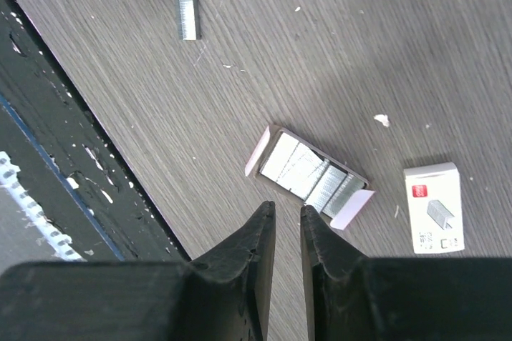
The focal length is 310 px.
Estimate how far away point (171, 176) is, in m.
0.242
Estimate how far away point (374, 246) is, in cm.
22.7
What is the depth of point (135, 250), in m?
0.280
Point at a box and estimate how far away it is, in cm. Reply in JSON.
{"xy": [432, 180], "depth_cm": 18.3}
